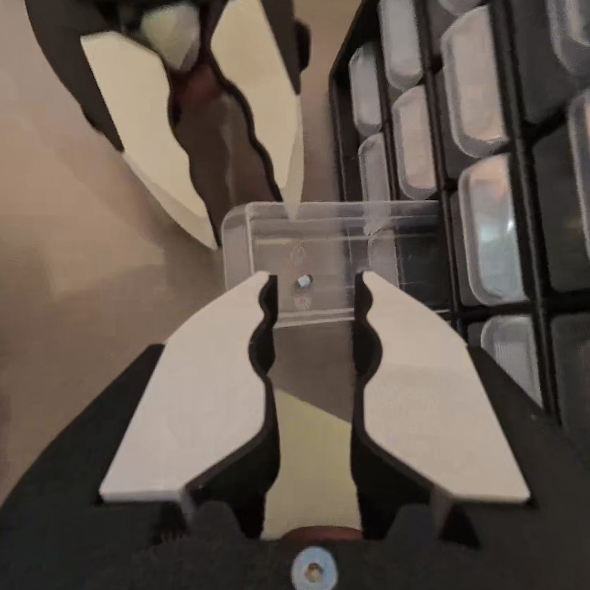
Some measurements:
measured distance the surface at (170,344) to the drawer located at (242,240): 9 cm
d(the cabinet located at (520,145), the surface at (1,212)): 28 cm
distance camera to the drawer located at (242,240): 18 cm
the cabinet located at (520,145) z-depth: 13 cm
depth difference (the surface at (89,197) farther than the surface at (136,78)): 9 cm
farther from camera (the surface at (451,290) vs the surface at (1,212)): the surface at (1,212)
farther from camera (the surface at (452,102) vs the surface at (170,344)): the surface at (452,102)
